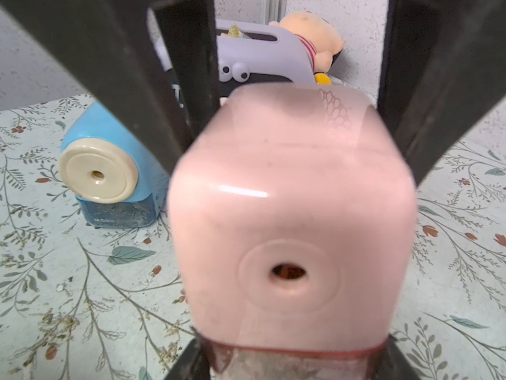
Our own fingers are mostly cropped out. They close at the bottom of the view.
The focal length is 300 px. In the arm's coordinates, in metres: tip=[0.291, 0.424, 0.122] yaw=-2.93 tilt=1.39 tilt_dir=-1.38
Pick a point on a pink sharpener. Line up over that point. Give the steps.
Pink sharpener: pixel (291, 228)
Going straight down, the gripper lands at: (293, 358)
Error right in the image ~ -0.005 m
Error up in the image ~ -0.006 m (measured in the arm's xy plane; from this camera angle, the point appears above the landing spot)
Image right, in the arm's axes = (cos(yaw), sin(yaw)) = (cos(-2.93), sin(-2.93)) = (-0.978, -0.210)
Image up, in the arm's axes = (-sin(yaw), cos(yaw)) = (0.210, -0.978)
Move = error right * image right + error up * image up = -0.005 * (-0.978, -0.210) + (-0.006) * (0.210, -0.978) = (0.004, 0.007) m
Goal = tip + move = (0.291, 0.424) + (0.004, 0.007) = (0.295, 0.431) m
Distance to move = sqrt(0.004**2 + 0.007**2) = 0.008 m
Lined up already (within 0.02 m)? 0.008 < 0.02, so yes
